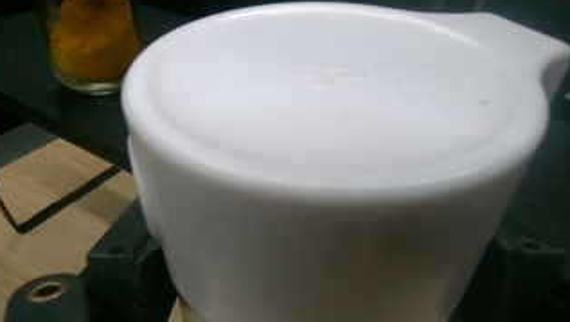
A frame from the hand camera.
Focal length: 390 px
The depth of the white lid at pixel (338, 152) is 2.0 in.
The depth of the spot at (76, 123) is 8.0 in.
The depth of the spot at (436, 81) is 2.6 in.
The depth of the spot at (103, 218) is 16.6 in.
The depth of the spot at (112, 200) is 17.5 in.
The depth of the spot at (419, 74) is 2.6 in.
